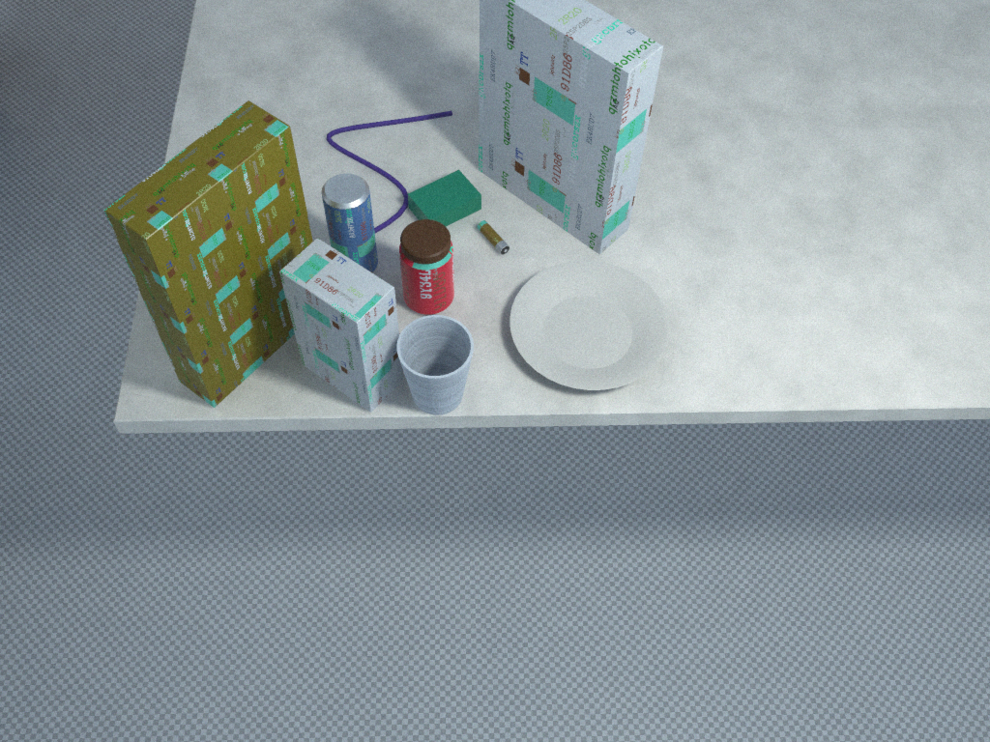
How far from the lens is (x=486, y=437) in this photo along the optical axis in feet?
6.866

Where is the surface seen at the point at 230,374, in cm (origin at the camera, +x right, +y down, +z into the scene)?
(-29.0, 0.4, 114.4)

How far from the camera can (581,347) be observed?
1203 mm

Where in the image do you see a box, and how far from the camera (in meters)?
(566, 111), 1.152 meters

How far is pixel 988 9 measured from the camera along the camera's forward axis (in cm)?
155.3

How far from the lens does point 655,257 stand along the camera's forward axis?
50.50 inches

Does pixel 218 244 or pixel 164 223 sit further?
pixel 218 244

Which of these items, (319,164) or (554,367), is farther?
(319,164)

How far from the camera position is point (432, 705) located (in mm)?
1802

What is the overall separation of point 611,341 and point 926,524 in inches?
43.64

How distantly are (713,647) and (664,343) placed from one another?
0.883m

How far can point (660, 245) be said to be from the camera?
1.293 meters

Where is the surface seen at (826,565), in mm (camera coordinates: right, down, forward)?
(621, 366, 1956)

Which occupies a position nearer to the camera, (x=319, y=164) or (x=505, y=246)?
(x=505, y=246)

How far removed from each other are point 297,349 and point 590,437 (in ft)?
3.291

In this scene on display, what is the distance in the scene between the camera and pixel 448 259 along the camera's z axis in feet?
3.804

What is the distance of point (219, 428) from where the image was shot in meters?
1.164

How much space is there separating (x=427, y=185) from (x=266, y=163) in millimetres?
341
